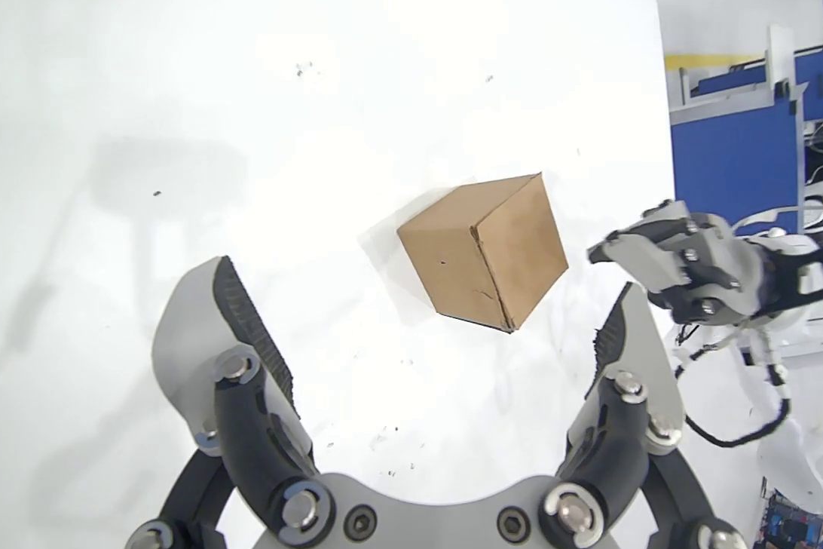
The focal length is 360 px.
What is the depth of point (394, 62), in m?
0.27
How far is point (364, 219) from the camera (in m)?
0.26
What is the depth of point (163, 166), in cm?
18.3
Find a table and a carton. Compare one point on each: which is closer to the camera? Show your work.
Table: pixel (191, 53), depth ≈ 18.6 cm
Carton: pixel (484, 256), depth ≈ 22.3 cm
Compare the depths: 18.6 < 22.3
Closer: table
